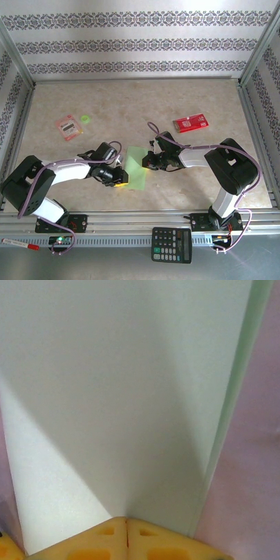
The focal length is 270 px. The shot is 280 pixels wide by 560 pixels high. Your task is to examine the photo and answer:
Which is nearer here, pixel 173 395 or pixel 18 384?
pixel 173 395

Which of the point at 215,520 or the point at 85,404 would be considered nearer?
the point at 215,520

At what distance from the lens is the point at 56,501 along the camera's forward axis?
0.117 m

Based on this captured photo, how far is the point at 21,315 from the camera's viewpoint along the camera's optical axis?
0.101m

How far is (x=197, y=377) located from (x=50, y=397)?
61 millimetres

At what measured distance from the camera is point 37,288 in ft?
0.298

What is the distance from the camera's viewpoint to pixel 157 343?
0.065 m

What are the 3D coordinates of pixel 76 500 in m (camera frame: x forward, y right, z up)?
(0.106, -0.025, -0.032)

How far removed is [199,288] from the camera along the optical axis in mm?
57

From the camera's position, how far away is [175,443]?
69 mm

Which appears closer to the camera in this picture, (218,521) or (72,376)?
(218,521)

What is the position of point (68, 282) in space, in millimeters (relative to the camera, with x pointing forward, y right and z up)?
(80, -21, 40)

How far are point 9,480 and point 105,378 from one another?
11.2 cm

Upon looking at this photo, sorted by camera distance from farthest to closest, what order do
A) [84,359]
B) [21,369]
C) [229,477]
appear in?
[21,369] > [84,359] > [229,477]

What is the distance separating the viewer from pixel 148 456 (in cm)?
7.6

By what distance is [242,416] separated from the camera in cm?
5.8

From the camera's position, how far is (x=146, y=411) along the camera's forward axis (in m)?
0.072

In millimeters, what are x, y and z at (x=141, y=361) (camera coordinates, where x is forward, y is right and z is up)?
(69, 0, 15)

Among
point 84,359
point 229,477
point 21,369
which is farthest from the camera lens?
point 21,369

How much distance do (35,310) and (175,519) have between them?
0.271 feet

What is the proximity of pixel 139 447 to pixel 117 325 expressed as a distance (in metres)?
0.033
